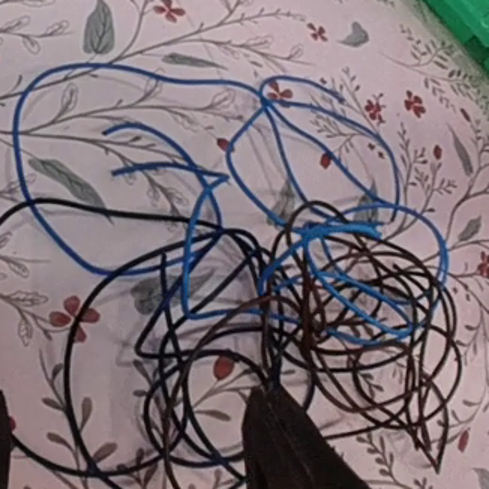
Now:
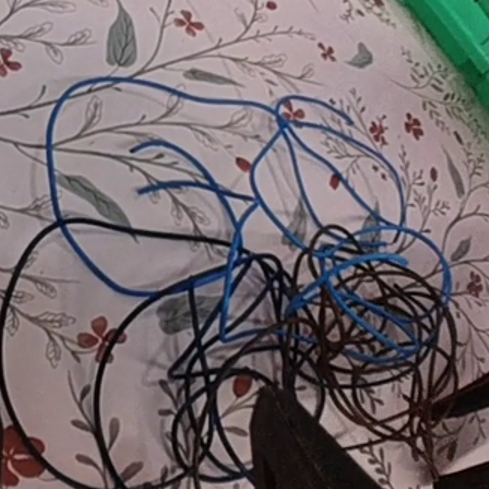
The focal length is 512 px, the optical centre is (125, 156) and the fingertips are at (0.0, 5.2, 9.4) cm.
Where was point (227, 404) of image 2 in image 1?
[207, 387]
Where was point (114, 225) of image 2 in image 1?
[88, 206]
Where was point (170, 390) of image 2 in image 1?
[145, 371]
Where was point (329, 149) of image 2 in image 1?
[319, 128]
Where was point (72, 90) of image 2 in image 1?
[48, 78]
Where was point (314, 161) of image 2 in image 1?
[303, 140]
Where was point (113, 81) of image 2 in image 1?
[90, 68]
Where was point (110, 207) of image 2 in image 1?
[84, 189]
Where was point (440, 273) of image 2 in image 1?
[439, 253]
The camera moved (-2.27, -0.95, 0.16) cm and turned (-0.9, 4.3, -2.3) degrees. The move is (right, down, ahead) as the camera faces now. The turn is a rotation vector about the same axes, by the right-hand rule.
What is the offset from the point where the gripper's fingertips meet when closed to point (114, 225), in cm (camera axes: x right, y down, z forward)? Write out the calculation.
Same point in image 1: (88, 206)
Lens distortion: small
Without the rotation = (88, 206) rotated by (0.9, -4.3, 2.3) degrees = (47, 196)
Parallax in x = 47 - 114 = -67 px
Pixels from centre = 47 - 125 = -78 px
Depth = (focal length * move right - pixels from centre * move ahead) / parallax = (512 * (-2.27) - (-78) * 0.16) / (-67) = (-1162.24 - (-12.48)) / (-67) = -1149.76 / (-67) = 17.2 cm
Right of the camera = (x - centre x) * depth / focal length = (114 - 125) * 17.2 / 512 = -0.4 cm
Down from the camera = (y - centre y) * depth / focal length = (225 - 156) * 17.2 / 512 = 2.3 cm
From the fingertips = (right, down, depth) - fingertips = (-0.4, 2.3, 17.2) - (0.0, 5.2, 9.4) = (-0.4, -2.9, 7.8) cm
Is that point where the fingertips would close? no
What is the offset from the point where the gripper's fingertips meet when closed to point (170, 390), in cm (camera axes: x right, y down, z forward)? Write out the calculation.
Same point in image 1: (145, 371)
Lens distortion: significant, but it mostly cancels in the depth
Without the rotation = (145, 371) rotated by (0.9, -4.3, 2.3) degrees = (98, 362)
Parallax in x = 98 - 170 = -72 px
Pixels from centre = 98 - 125 = -27 px
Depth = (focal length * move right - pixels from centre * move ahead) / parallax = (512 * (-2.27) - (-27) * 0.16) / (-72) = (-1162.24 - (-4.32)) / (-72) = -1157.92 / (-72) = 16.1 cm
Right of the camera ≈ 1.5 cm
Down from the camera ≈ 8.0 cm
From the fingertips = (right, down, depth) - fingertips = (1.5, 8.0, 16.1) - (0.0, 5.2, 9.4) = (1.5, 2.8, 6.7) cm
Is that point where the fingertips would close? no
